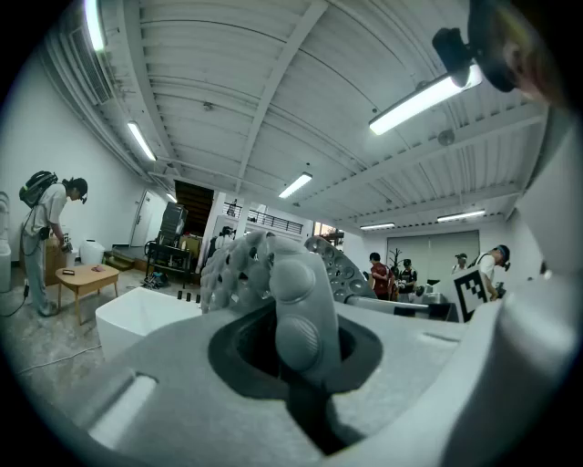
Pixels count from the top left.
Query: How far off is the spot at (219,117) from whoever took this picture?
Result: Approximately 4.9ft
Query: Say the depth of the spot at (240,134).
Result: Approximately 6.0ft
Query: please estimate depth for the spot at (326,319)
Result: Approximately 0.2ft
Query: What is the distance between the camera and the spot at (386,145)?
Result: Approximately 5.0ft
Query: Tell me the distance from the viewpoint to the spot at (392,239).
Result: Approximately 16.5ft
